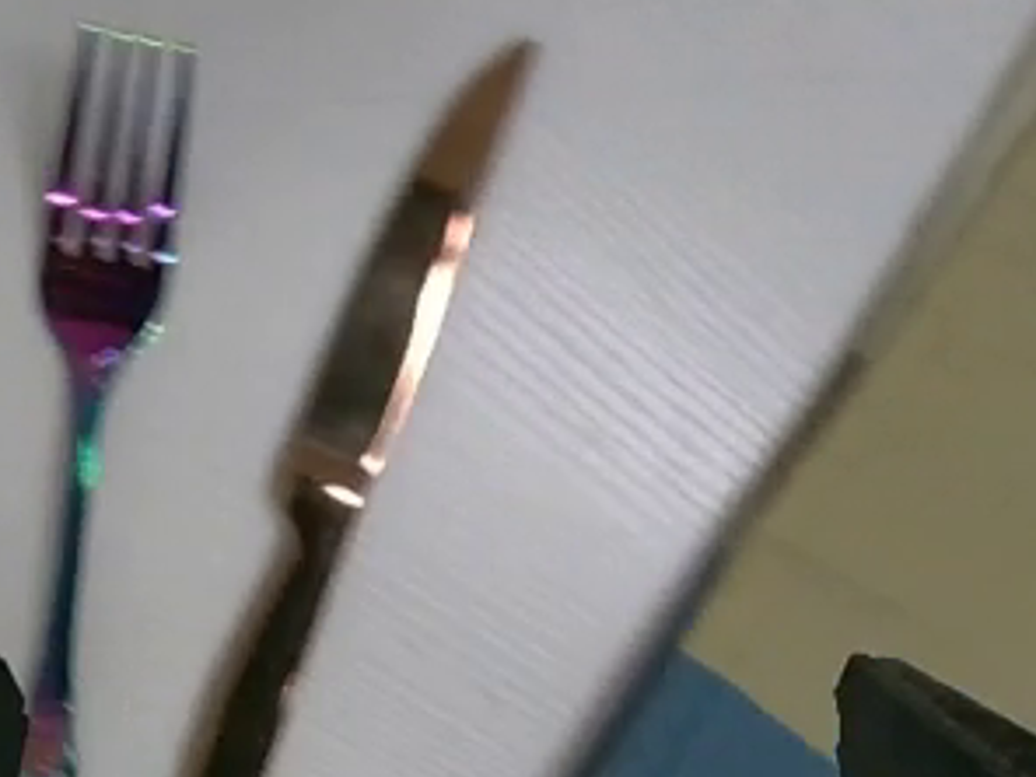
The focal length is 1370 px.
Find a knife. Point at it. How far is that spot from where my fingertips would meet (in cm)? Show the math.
Where the fingertips would meet: at (424, 687), depth ≈ 14.9 cm
Knife: at (393, 309), depth ≈ 30.7 cm
Forward = object depth - fingertip depth = 30.7 - 14.9 = 15.8 cm
Right of the fingertips ≈ -1.3 cm
Down from the fingertips ≈ -6.7 cm
Total distance = √(forward² + right² + down²) = √(15.8² + (-1.3)² + (-6.7)²) = 17.2 cm
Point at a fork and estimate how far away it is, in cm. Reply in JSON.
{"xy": [113, 194], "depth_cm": 28.3}
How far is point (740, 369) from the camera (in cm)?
33.3
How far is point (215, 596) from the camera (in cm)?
30.3
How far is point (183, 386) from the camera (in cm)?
29.6
